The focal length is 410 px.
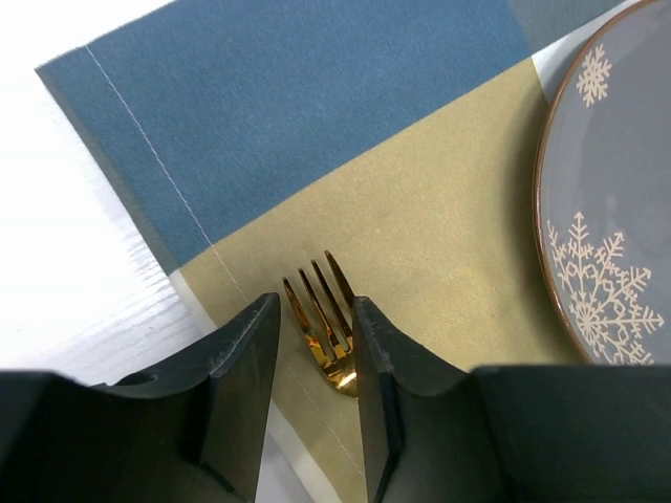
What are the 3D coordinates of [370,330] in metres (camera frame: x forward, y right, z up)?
(0.107, 0.010, -0.019)

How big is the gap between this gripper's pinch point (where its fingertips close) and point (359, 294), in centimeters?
2.5

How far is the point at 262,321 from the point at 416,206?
8.7 centimetres

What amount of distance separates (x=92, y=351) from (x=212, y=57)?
121 millimetres

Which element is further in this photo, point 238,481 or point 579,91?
point 579,91

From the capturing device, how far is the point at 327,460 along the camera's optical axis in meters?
0.16

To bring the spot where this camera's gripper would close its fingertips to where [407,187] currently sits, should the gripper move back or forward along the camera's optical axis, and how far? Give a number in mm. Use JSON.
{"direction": "forward", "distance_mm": 23}

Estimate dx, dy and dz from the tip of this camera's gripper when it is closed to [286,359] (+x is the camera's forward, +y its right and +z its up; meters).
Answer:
(0.012, -0.012, -0.023)

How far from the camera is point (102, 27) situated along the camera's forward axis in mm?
153

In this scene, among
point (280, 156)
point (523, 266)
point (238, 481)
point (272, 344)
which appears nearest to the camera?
point (238, 481)

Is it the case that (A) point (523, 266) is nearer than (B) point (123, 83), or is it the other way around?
(B) point (123, 83)

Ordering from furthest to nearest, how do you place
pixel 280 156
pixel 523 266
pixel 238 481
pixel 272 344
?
pixel 523 266, pixel 280 156, pixel 272 344, pixel 238 481

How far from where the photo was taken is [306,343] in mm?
163

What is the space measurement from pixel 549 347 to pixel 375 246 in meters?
0.09

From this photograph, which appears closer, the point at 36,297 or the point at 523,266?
the point at 36,297

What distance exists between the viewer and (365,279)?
16.8cm

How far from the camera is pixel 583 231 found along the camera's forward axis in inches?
7.22

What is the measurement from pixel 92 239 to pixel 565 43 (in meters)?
0.22

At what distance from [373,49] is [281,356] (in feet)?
0.43

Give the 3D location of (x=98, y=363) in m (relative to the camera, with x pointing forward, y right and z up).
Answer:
(0.150, -0.086, -0.039)

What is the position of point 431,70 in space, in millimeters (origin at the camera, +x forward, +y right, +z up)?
(175, 43, 81)

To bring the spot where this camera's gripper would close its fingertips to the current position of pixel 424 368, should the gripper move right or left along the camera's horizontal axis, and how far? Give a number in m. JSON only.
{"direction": "right", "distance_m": 0.024}

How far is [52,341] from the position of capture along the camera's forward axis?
0.15 m

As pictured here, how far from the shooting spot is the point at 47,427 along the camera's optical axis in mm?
36

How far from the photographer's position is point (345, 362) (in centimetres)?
16.5

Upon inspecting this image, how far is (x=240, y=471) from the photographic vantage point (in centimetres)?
9.5

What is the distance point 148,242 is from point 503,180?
151 millimetres
